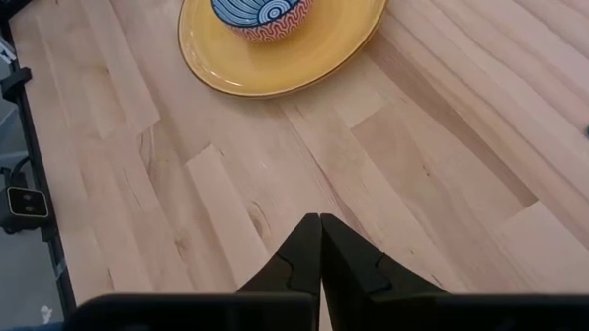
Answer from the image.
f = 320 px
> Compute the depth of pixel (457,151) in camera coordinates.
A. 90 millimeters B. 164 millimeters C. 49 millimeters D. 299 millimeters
D.
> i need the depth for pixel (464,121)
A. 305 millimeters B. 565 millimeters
A.
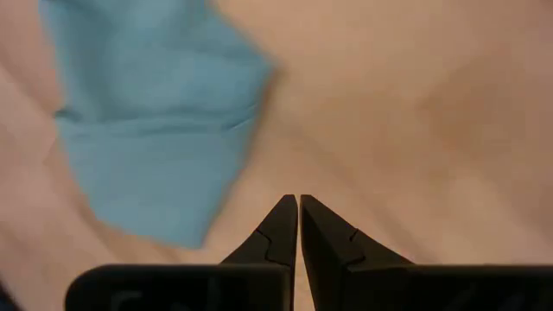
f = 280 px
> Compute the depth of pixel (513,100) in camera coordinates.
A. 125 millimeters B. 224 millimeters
A.
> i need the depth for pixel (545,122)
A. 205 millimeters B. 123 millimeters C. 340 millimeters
B.
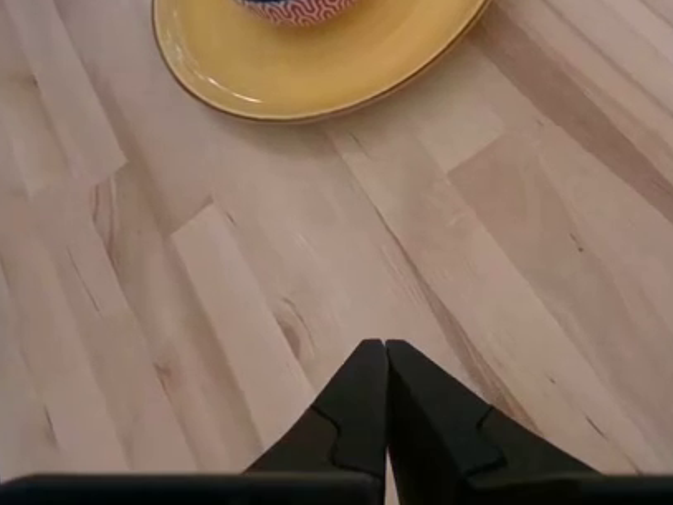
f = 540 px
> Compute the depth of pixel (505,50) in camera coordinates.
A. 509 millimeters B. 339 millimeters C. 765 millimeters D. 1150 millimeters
B.
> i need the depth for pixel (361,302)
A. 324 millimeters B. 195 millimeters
A.
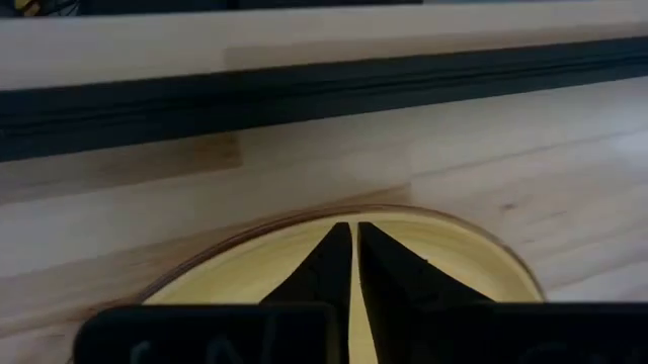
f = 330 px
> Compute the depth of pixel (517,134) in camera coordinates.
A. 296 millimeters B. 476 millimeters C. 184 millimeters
C.
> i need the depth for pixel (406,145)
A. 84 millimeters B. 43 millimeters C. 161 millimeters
C.
